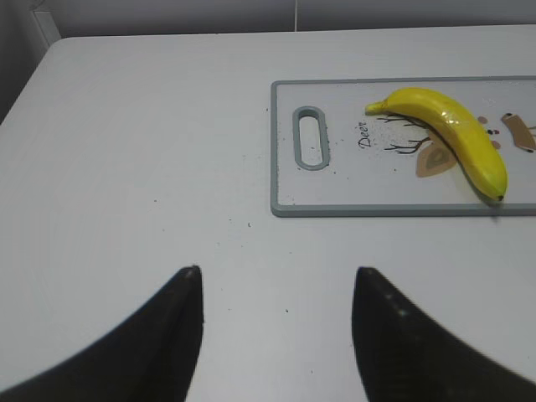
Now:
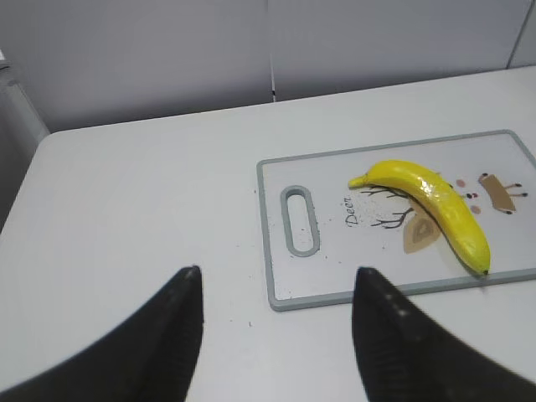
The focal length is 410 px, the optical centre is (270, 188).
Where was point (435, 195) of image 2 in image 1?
[455, 122]
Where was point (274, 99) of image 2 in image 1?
[296, 28]
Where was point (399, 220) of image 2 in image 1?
[414, 147]
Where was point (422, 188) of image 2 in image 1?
[442, 115]
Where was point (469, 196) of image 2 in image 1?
[490, 132]
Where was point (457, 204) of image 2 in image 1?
[477, 133]
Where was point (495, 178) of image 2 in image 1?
[519, 119]
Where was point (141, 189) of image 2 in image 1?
[150, 96]
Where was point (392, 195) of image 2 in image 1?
[409, 124]
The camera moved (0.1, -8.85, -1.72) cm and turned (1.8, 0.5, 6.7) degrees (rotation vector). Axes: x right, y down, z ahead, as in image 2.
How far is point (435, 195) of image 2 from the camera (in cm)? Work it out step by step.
Same point in image 1: (455, 122)
Lens distortion: small
Without the rotation = (455, 122) rotated by (-1.8, -0.5, -6.7) degrees = (442, 115)
Parallax in y = 115 − 195 = -80 px
Pixels from centre = 115 − 188 = -73 px
Depth = (focal length × move down − pixels from centre × move ahead) ÷ parallax = (410 × (-8.85) − (-73) × (-1.72)) ÷ (-80) = (-3628.5 − 125.56) ÷ (-80) = -3754.06 ÷ (-80) = 46.9 cm
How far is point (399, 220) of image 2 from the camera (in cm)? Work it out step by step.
Same point in image 1: (414, 147)
Lens distortion: small
Without the rotation = (414, 147) rotated by (-1.8, -0.5, -6.7) degrees = (405, 144)
Parallax in y = 144 − 220 = -76 px
Pixels from centre = 144 − 188 = -44 px
Depth = (focal length × move down − pixels from centre × move ahead) ÷ parallax = (410 × (-8.85) − (-44) × (-1.72)) ÷ (-76) = (-3628.5 − 75.68) ÷ (-76) = -3704.18 ÷ (-76) = 48.7 cm
